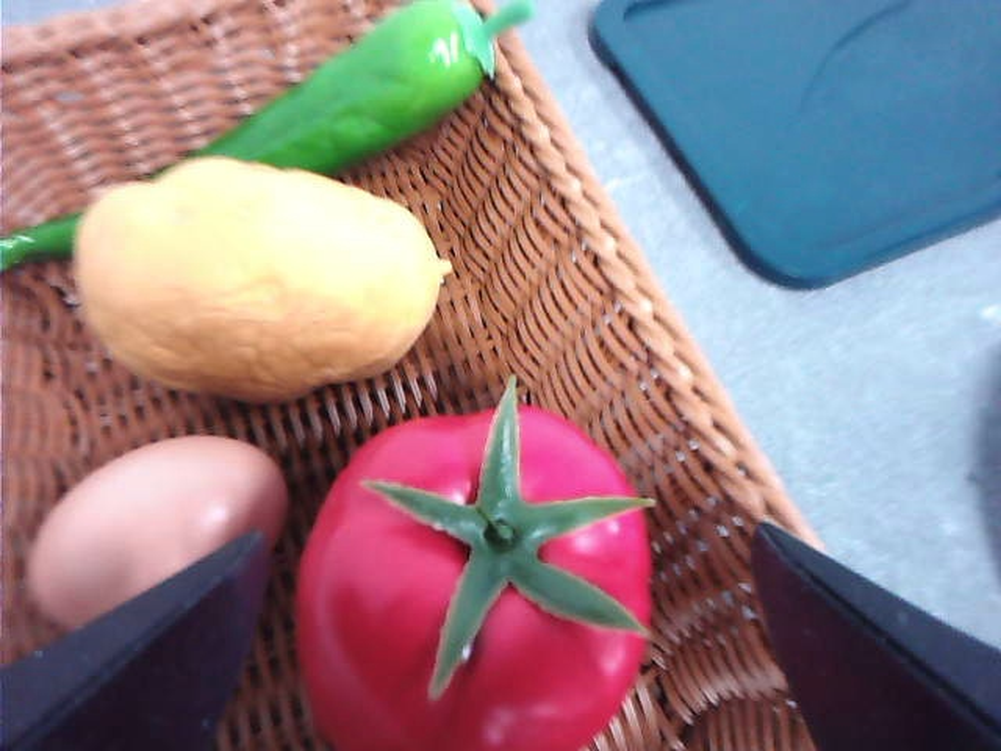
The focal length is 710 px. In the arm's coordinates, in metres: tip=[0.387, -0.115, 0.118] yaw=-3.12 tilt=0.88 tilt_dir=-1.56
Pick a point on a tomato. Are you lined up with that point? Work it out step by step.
Tomato: pixel (477, 581)
Where the gripper would land, going straight down: (517, 569)
Gap right in the picture ~ -0.007 m
Gap up in the picture ~ -0.003 m
Picture right, in the arm's axes = (cos(yaw), sin(yaw)) = (cos(-3.12), sin(-3.12)) = (-1.000, -0.022)
Picture up, in the arm's axes = (-sin(yaw), cos(yaw)) = (0.022, -1.000)
Move = gap right * picture right + gap up * picture up = -0.007 * (-1.000, -0.022) + (-0.003) * (0.022, -1.000) = (0.007, 0.003) m
Target = tip + move = (0.387, -0.115) + (0.007, 0.003) = (0.394, -0.112) m
Distance to move = sqrt(0.007**2 + 0.003**2) = 0.008 m
Lined up (within 0.02 m)? 0.008 < 0.02, so yes
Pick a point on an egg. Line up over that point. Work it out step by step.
Egg: pixel (149, 517)
Where the gripper would land, going straight down: (517, 569)
Gap right in the picture ~ -0.086 m
Gap up in the picture ~ 0.020 m
Picture right, in the arm's axes = (cos(yaw), sin(yaw)) = (cos(-3.12), sin(-3.12)) = (-1.000, -0.022)
Picture up, in the arm's axes = (-sin(yaw), cos(yaw)) = (0.022, -1.000)
Move = gap right * picture right + gap up * picture up = -0.086 * (-1.000, -0.022) + 0.020 * (0.022, -1.000) = (0.086, -0.018) m
Target = tip + move = (0.387, -0.115) + (0.086, -0.018) = (0.473, -0.133) m
Distance to move = sqrt(0.086**2 + (-0.018)**2) = 0.088 m
Lined up before the move (within 0.02 m)? 0.088 >= 0.02, so no
